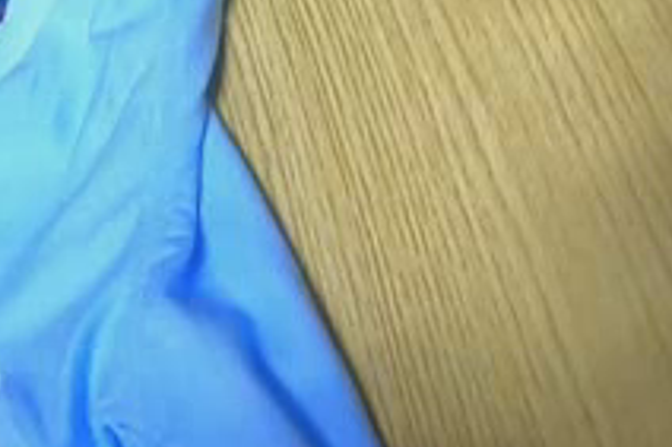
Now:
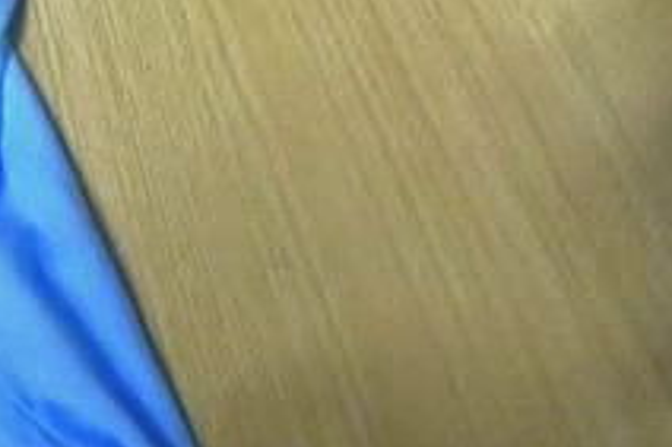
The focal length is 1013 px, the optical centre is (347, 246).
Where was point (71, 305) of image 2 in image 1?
[297, 406]
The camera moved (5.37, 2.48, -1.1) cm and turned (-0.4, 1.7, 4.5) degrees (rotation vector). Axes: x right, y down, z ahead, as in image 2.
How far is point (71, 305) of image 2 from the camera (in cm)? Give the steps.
Match in image 1: (297, 406)
Lens distortion: too large to triangulate
Estimated depth ≈ 25.1 cm
